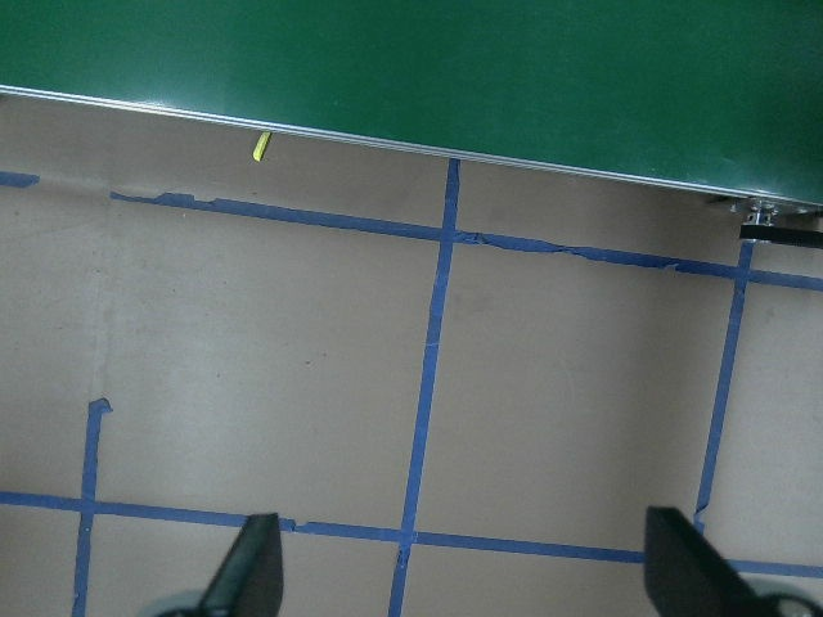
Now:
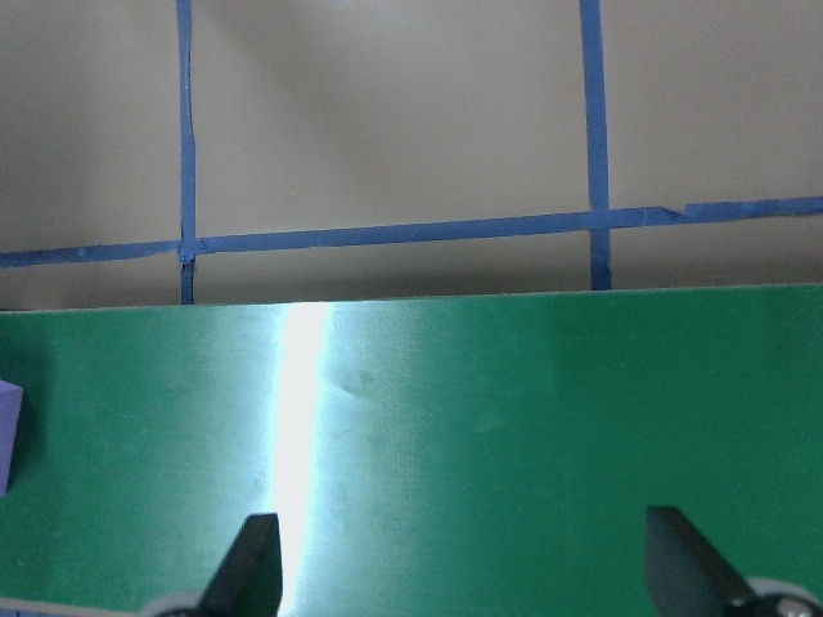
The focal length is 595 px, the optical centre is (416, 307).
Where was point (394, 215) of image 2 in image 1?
out of view
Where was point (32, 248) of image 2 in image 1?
out of view
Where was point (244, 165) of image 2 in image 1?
out of view
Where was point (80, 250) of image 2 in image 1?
out of view
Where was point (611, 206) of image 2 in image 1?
out of view
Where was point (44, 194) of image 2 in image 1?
out of view
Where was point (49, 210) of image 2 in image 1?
out of view
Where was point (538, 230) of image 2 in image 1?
out of view
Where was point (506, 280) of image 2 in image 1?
out of view
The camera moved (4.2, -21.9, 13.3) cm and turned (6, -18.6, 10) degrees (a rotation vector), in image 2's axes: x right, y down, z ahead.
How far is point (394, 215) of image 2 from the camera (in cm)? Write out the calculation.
Same point in image 1: out of view, so can't triangulate
Estimated depth ≈ 33.1 cm
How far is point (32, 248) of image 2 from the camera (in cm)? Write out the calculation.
Same point in image 1: out of view, so can't triangulate
Estimated depth ≈ 39.3 cm
